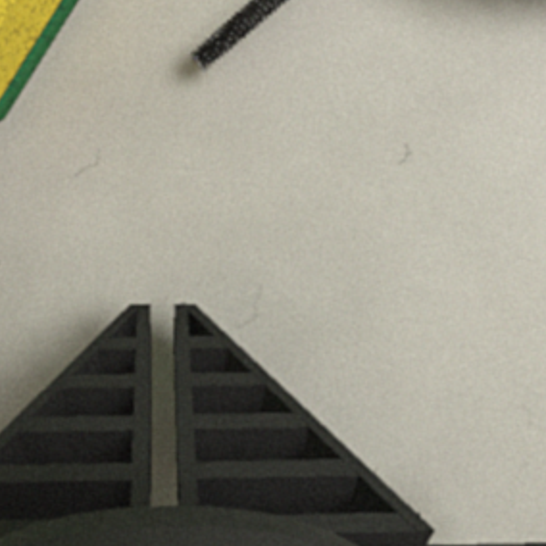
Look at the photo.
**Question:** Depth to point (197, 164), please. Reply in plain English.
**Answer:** In camera coordinates, point (197, 164) has a depth of 137 millimetres.

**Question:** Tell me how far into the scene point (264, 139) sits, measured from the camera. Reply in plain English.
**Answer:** The depth of point (264, 139) is 136 millimetres.

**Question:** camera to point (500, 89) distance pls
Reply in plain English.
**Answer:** Point (500, 89) appears at a camera distance of 133 millimetres.

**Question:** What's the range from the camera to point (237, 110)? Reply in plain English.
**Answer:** Along the camera's viewing axis, point (237, 110) is 136 millimetres out.

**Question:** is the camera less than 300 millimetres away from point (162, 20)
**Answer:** Yes

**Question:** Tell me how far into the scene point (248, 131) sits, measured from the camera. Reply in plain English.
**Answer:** In camera coordinates, point (248, 131) has a depth of 136 millimetres.

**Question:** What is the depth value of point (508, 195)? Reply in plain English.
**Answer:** The estimated depth of point (508, 195) from the camera is 134 millimetres.

